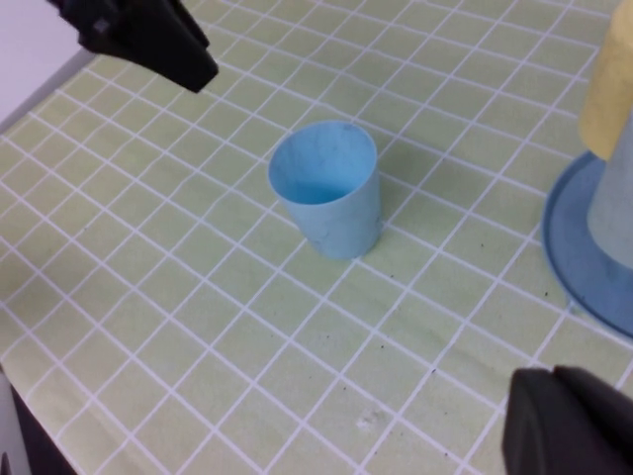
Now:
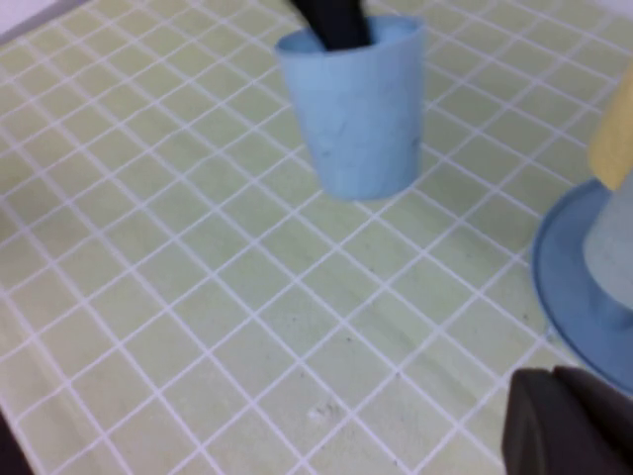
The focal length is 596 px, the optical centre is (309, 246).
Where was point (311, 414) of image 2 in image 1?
[359, 423]
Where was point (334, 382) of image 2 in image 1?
[376, 390]
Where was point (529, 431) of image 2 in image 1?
on the gripper
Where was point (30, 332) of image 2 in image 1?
[89, 395]
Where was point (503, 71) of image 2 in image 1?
[485, 59]
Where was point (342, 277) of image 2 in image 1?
[366, 288]
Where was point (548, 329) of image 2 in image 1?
[570, 302]
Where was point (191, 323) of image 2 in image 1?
[233, 357]
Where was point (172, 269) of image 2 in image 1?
[207, 310]
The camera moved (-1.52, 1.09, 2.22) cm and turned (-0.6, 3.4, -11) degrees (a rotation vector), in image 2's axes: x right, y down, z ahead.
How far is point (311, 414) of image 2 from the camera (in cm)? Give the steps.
Same point in image 1: (359, 423)
Lens distortion: small
Corrected for the turn = (359, 423) rotated by (0.6, -3.4, 11) degrees = (290, 419)
Parallax in x = 290 − 311 = -21 px
Pixels from centre = 290 − 309 = -19 px
Depth = (focal length × move right − pixels from centre × move ahead) / parallax = (596 × (-1.52) − (-19) × 2.22) / (-21) = (-905.92 − (-42.18)) / (-21) = -863.74 / (-21) = 41.1 cm
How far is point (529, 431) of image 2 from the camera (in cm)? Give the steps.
Same point in image 1: it moves with the camera, so can't triangulate
Depth by eye ≈ 9.7 cm
